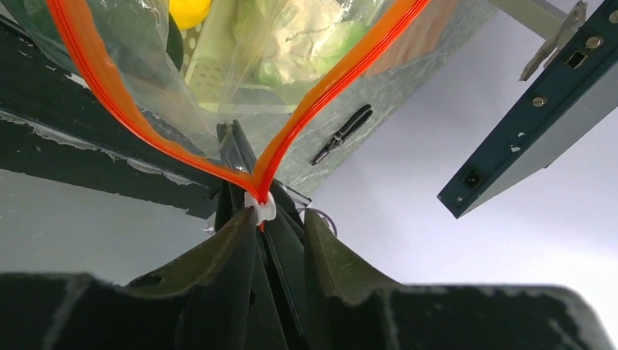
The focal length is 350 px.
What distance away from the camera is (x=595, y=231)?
0.736 meters

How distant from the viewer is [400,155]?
34.96 inches

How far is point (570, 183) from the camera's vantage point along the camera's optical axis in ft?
2.523

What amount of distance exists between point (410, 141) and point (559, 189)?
329mm

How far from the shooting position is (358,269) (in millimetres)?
84

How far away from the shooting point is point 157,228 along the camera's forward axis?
54.7cm

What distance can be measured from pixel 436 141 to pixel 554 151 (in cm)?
33.6

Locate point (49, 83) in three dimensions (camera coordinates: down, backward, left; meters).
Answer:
(-0.079, -0.289, 0.222)

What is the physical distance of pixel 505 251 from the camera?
2.534ft

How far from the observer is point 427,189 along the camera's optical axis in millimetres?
850

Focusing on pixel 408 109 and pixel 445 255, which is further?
pixel 408 109

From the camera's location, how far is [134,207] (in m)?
0.475

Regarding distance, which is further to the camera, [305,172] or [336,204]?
[336,204]

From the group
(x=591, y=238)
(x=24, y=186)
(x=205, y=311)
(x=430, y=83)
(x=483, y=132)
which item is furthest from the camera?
(x=430, y=83)

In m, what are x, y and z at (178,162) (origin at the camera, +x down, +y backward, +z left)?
(-0.017, -0.471, 0.177)

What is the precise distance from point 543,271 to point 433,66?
513mm

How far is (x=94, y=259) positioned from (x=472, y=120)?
0.830 meters
